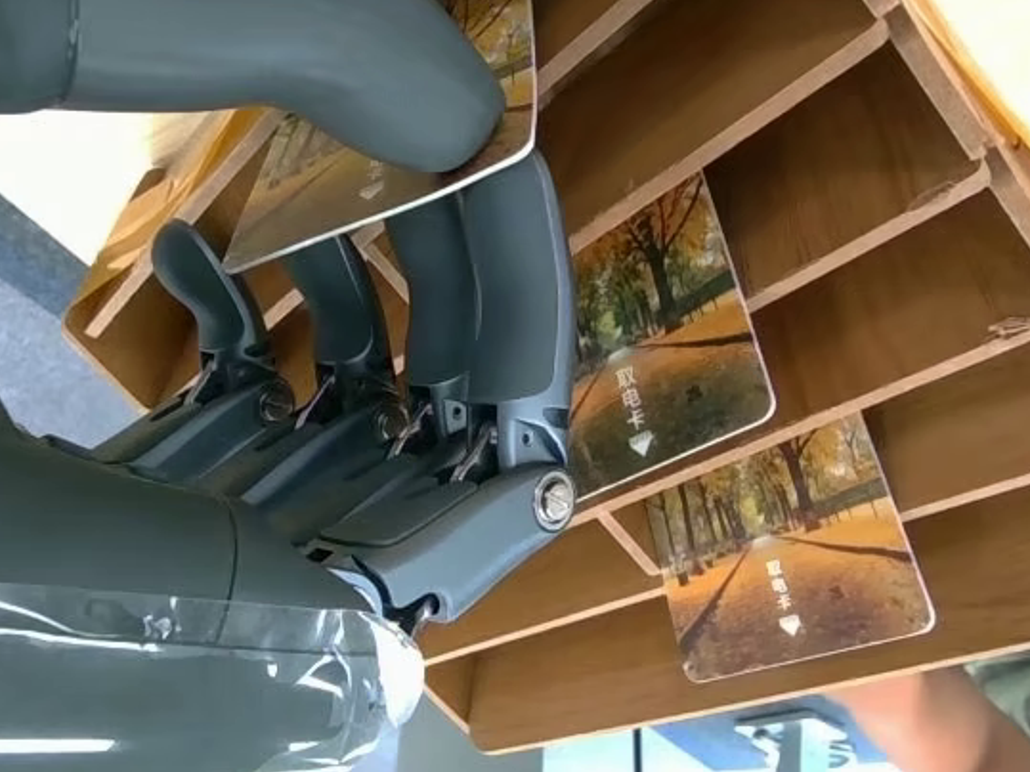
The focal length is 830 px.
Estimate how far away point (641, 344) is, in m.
0.159
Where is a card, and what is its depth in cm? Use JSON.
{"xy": [793, 583], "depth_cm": 17.0}
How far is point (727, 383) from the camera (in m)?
0.146
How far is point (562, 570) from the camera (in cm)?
21.1
